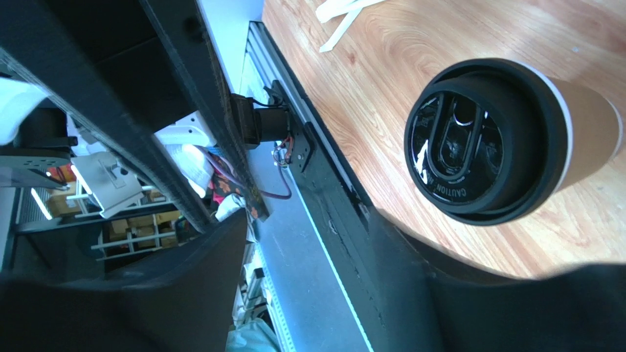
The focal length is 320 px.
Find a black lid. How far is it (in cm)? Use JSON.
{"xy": [477, 144], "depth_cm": 15.3}
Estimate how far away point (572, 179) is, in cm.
15.3
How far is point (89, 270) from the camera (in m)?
4.290
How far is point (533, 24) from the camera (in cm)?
22.1
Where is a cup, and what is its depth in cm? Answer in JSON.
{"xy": [514, 132], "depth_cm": 13.7}
